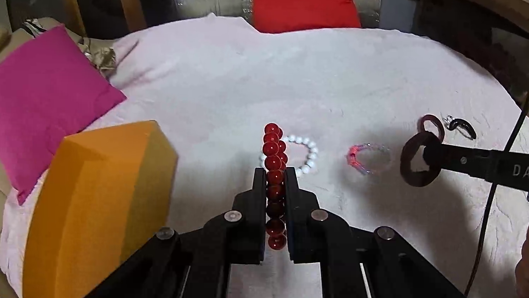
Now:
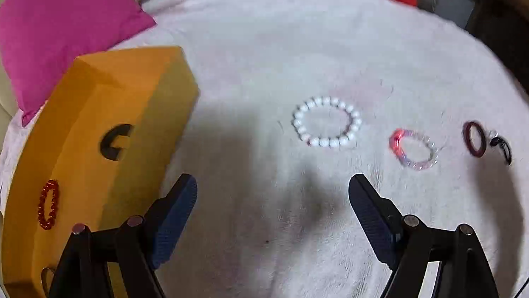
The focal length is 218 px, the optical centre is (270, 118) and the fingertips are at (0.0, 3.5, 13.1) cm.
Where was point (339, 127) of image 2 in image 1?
[300, 159]
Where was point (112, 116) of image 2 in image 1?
[106, 190]
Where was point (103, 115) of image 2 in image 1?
[97, 189]
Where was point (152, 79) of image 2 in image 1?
[136, 152]
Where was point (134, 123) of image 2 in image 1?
[129, 194]
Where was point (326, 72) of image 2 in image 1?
[281, 114]
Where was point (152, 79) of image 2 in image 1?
[136, 153]
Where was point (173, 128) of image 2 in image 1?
[162, 192]
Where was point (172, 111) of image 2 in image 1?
[159, 177]
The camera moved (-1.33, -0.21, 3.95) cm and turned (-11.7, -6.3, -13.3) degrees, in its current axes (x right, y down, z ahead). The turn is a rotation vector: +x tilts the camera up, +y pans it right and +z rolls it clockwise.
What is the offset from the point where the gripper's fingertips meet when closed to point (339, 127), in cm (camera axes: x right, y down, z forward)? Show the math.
Match in image 1: (300, 159)
Lens distortion: too large to triangulate
Depth ≈ 20.9 cm
Right of the camera ≈ 6.8 cm
Down from the camera ≈ 0.9 cm
From the fingertips = (right, down, depth) - fingertips = (6.8, 0.9, 20.9) - (0.0, 3.5, 13.1) = (6.8, -2.6, 7.8) cm
Is that point where the fingertips would close? no
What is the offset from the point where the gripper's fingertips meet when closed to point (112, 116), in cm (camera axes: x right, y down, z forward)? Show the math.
Match in image 1: (106, 190)
Lens distortion: too large to triangulate
Depth ≈ 21.8 cm
Right of the camera ≈ -19.7 cm
Down from the camera ≈ -0.2 cm
From the fingertips = (right, down, depth) - fingertips = (-19.7, -0.2, 21.8) - (0.0, 3.5, 13.1) = (-19.7, -3.7, 8.7) cm
Is that point where the fingertips would close? no
